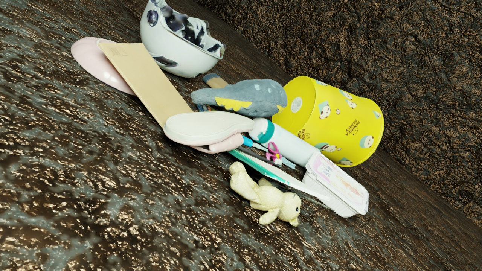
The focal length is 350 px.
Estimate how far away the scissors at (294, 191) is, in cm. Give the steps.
Edge pixels: (269, 181), (328, 207)
True span parallel to the image plane ≈ 12.2 cm
Apparent span = sqrt((328 - 269)^2 + (207 - 181)^2) = 64 px
Depth = focal length * true span / apparent span = 350 * 12.2 / 64 = 66.7 cm
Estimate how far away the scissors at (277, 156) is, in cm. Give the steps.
Edge pixels: (269, 142), (294, 169)
True span parallel to the image plane ≈ 9.2 cm
Apparent span = sqrt((294 - 269)^2 + (169 - 142)^2) = 37 px
Depth = focal length * true span / apparent span = 350 * 9.2 / 37 = 87.0 cm
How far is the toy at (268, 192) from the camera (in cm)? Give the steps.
Edge pixels: (229, 182), (298, 221)
True span parallel to the image plane ≈ 13.4 cm
Apparent span = sqrt((298 - 229)^2 + (221 - 182)^2) = 79 px
Depth = focal length * true span / apparent span = 350 * 13.4 / 79 = 59.4 cm
